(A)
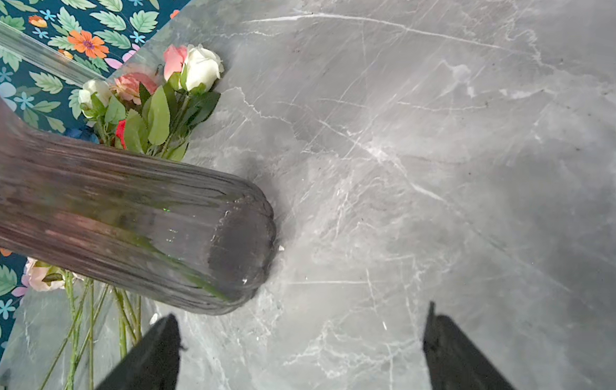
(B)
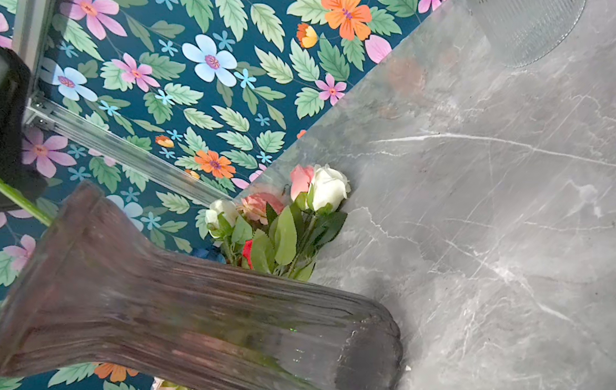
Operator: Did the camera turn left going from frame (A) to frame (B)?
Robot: yes
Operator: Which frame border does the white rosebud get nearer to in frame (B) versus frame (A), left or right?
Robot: right
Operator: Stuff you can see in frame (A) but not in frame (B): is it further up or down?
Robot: down
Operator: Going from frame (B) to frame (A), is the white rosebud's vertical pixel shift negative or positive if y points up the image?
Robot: positive
